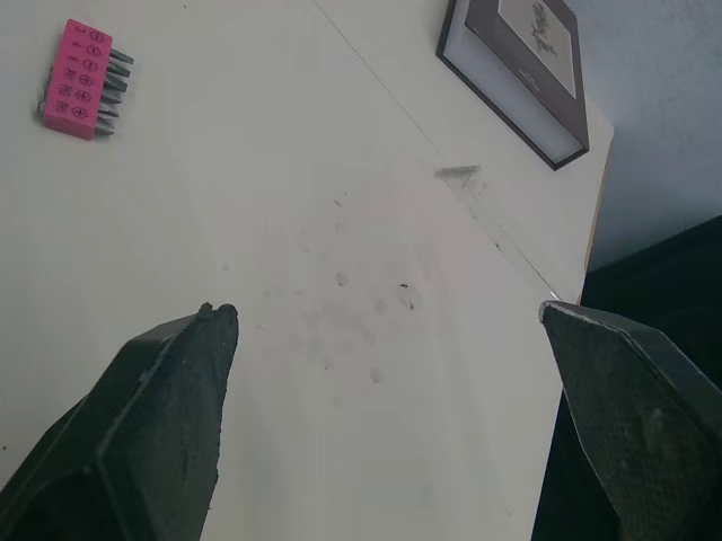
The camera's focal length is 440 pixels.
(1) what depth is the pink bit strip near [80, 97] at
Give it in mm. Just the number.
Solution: 171
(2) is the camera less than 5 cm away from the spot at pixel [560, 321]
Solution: No.
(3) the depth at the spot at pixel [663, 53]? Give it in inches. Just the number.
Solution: 21.8
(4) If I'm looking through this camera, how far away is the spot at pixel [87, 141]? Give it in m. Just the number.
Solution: 0.173
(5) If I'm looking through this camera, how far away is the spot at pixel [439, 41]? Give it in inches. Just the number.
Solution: 15.8
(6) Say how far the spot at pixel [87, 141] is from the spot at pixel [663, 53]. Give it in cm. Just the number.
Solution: 66.0
